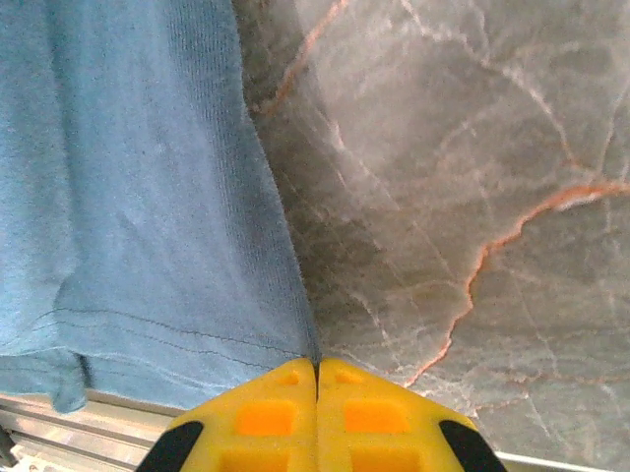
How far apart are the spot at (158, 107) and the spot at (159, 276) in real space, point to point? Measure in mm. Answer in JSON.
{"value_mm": 57}
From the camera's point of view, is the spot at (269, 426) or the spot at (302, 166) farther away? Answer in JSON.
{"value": "spot at (302, 166)"}
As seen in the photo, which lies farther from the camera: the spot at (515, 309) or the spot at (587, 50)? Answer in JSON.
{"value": "spot at (515, 309)"}
